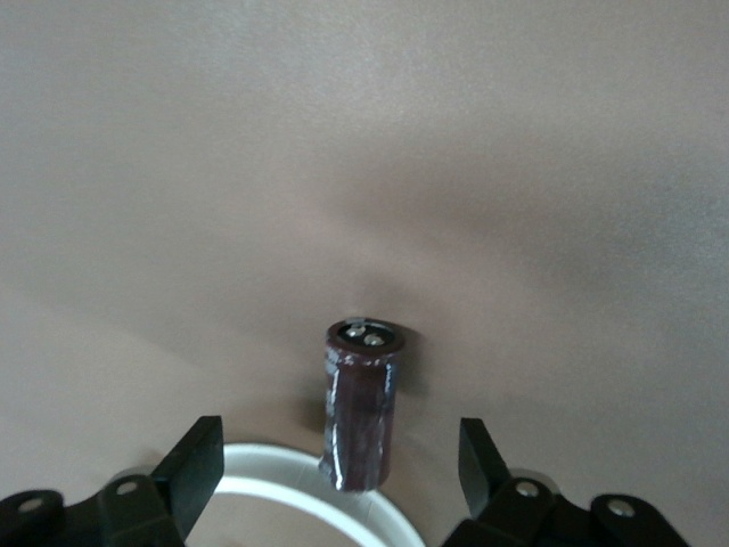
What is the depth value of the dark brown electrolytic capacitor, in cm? ~16.0 cm
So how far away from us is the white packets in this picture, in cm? Not found
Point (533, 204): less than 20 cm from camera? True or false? True
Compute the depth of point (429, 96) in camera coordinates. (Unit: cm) ~14.7 cm
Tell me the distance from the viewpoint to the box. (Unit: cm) Not in frame
